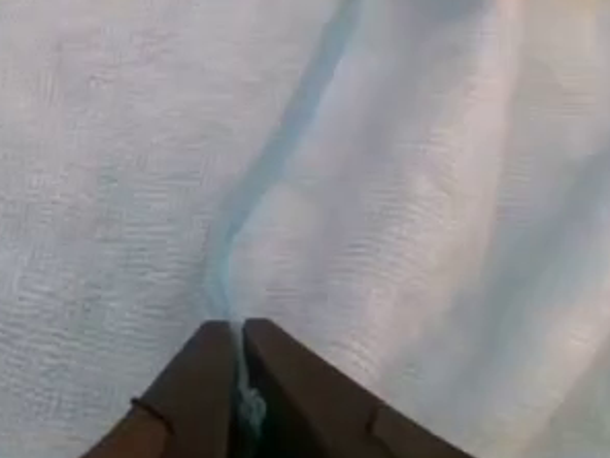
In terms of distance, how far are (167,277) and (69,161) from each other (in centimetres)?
3.5

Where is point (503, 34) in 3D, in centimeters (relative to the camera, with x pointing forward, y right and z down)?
(19.1, 5.1, -5.2)

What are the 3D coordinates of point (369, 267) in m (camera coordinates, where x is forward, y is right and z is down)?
(0.152, 0.013, 0.008)

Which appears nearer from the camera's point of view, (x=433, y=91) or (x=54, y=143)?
(x=54, y=143)

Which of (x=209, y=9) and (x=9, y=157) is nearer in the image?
(x=9, y=157)

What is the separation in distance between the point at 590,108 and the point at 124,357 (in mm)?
143

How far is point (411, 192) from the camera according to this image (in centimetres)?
16.2

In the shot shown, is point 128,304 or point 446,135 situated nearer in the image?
point 128,304

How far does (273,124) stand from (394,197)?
3.3 cm

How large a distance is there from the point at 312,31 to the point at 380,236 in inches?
2.33

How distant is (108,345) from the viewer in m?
0.133

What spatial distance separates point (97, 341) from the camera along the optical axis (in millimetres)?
133

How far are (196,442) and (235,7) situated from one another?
13.5 cm

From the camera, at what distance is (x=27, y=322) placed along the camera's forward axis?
128mm

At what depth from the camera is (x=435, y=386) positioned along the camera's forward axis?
154 millimetres

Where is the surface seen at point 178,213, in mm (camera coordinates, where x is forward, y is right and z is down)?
(148, -29, -3)

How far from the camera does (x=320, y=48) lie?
0.176m

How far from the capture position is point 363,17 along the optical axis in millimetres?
183

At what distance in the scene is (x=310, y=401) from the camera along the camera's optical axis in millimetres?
77

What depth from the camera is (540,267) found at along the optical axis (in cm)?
17.2
